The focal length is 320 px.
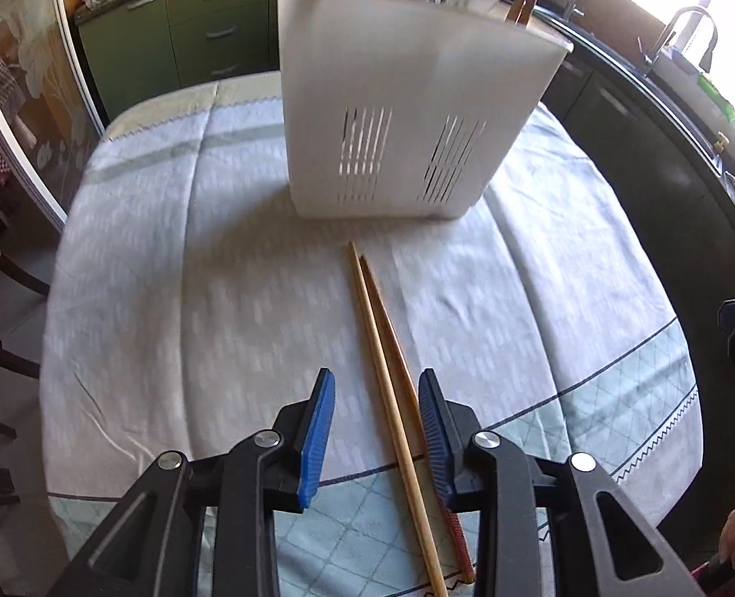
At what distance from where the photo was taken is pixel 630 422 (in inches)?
7.38

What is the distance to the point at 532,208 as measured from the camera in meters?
0.262

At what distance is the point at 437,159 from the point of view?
0.178 meters

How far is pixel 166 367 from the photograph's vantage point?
0.168 metres

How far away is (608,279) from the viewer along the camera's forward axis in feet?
0.801

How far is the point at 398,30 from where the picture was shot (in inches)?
3.89

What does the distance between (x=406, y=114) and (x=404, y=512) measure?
8.40 inches

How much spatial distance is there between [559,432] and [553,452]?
15 mm

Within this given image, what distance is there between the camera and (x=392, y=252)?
0.221 metres

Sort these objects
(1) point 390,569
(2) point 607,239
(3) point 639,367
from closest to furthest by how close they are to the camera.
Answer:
(1) point 390,569, (3) point 639,367, (2) point 607,239

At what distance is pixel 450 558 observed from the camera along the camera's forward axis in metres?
0.142

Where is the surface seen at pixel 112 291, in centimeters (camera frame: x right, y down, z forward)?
(-18.5, -0.6, 18.2)

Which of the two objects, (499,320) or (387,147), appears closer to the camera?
(387,147)

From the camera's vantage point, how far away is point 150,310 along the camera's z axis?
0.181 m

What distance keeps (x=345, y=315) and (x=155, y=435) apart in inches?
5.59

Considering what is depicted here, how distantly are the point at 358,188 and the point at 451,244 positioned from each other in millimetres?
82

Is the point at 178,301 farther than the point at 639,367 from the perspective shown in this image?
No

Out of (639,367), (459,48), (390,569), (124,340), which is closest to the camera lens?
(459,48)

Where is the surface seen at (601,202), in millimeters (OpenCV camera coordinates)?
(269, -112, 292)

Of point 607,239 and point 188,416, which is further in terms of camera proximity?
point 607,239

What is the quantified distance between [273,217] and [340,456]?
165 mm

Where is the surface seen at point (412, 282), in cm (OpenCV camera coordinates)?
(3.0, -1.1, 21.3)

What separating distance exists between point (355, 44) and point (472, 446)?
0.150 metres
